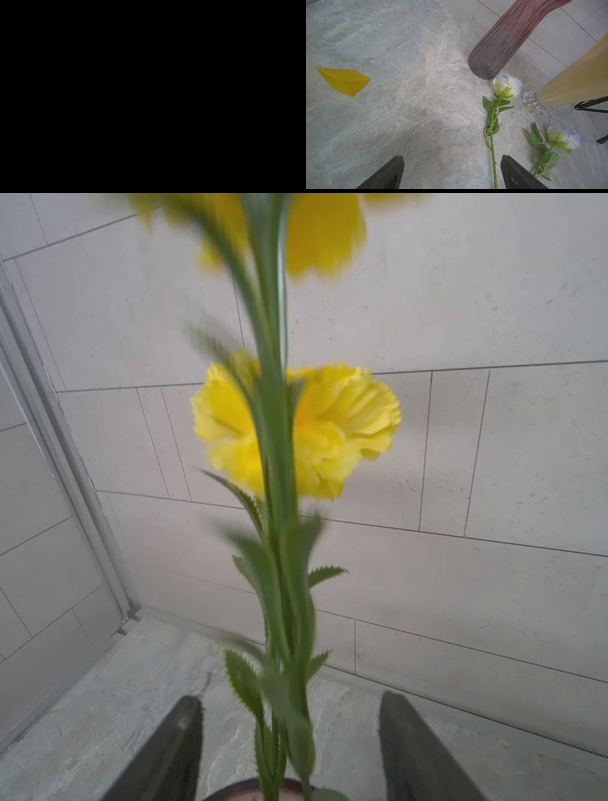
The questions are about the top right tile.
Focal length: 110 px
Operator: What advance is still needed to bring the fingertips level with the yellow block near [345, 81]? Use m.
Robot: 0.070 meters.
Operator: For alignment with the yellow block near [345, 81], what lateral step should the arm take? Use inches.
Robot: Left 5.5 inches.
